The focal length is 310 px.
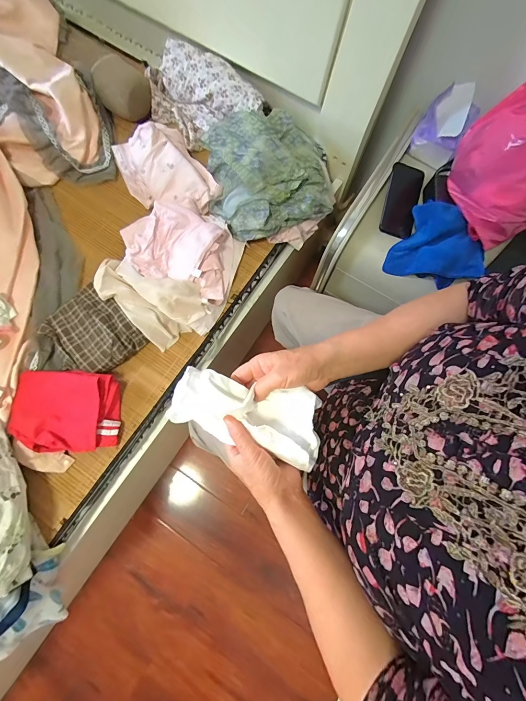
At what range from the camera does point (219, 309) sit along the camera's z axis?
67.4 cm

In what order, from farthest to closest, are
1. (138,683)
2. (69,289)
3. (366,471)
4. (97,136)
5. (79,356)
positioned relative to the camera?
1. (138,683)
2. (97,136)
3. (69,289)
4. (79,356)
5. (366,471)

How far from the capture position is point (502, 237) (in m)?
0.631

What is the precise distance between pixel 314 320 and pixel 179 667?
101.6 cm

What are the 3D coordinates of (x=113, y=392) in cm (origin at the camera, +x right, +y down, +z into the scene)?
(-28.8, 8.1, 60.1)

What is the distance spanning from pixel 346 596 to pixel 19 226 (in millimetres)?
877

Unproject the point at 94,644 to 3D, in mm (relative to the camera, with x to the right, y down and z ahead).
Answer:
(-458, 799, 847)

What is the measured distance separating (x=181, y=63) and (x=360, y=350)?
791 millimetres

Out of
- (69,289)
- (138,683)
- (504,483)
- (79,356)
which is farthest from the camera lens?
(138,683)

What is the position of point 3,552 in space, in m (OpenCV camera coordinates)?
(-0.400, 0.311, 0.480)

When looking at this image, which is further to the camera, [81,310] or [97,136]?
[97,136]

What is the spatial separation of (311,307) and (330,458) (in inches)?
11.61

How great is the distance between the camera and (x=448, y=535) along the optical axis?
0.217 m

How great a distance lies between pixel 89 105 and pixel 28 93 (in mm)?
126

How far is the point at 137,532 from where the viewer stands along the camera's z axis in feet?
3.007

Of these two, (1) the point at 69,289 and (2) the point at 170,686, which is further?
(2) the point at 170,686

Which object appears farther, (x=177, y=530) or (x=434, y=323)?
(x=177, y=530)

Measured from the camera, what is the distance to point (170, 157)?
0.707 meters

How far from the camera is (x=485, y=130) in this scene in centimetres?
55.4

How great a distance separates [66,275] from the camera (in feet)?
2.253

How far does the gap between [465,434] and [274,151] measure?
0.644 m

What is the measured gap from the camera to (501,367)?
0.241m

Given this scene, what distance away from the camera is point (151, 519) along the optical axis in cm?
93.0
